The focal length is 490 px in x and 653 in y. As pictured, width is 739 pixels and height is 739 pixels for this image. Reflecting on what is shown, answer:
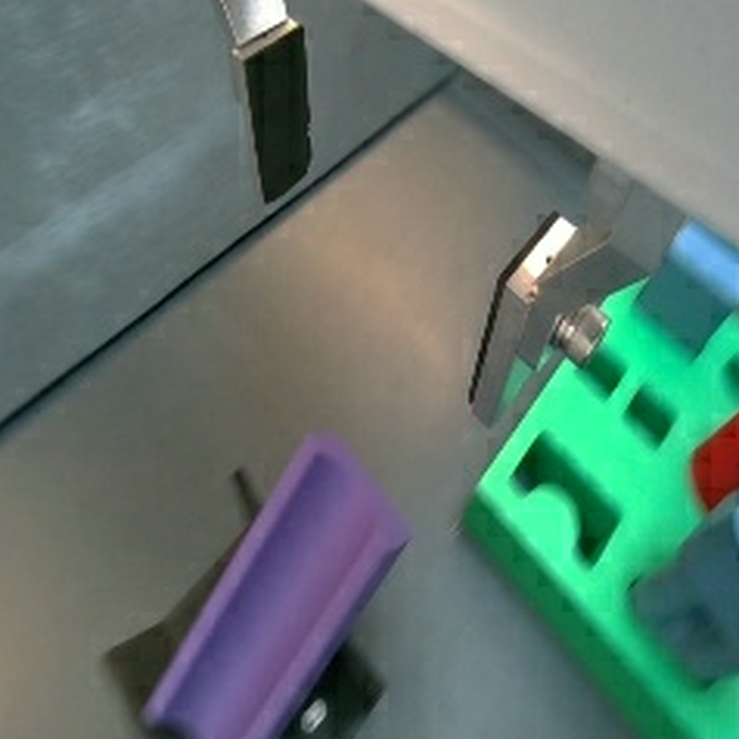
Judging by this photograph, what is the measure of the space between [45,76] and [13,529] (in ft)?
0.82

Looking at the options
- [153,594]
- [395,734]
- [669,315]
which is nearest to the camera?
[395,734]

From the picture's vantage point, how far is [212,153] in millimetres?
417

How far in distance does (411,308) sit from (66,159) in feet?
0.95

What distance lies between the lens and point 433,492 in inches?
14.15

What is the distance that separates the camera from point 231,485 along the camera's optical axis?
35.0cm

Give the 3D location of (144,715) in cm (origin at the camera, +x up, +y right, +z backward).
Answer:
(-14.2, -12.3, -26.0)

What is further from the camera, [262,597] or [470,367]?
[470,367]

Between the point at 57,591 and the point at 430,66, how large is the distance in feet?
1.67

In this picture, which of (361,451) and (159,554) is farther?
(361,451)

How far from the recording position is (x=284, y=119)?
0.15 metres

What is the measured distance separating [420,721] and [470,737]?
31 millimetres

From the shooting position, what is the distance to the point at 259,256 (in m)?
0.44

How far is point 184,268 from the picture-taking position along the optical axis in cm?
40.9

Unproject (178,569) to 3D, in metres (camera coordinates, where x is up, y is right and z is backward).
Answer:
(-0.102, -0.130, -0.324)

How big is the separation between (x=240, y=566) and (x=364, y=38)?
41.8 cm

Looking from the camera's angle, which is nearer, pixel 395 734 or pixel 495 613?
pixel 395 734

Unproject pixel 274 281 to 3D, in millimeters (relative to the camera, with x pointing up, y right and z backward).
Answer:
(59, -84, -426)

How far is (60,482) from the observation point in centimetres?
34.0

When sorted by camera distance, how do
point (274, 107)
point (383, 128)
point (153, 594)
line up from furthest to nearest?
point (383, 128)
point (153, 594)
point (274, 107)

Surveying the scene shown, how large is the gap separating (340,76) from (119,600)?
0.40 m

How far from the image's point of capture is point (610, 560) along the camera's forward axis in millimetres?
297

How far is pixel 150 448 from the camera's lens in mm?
356
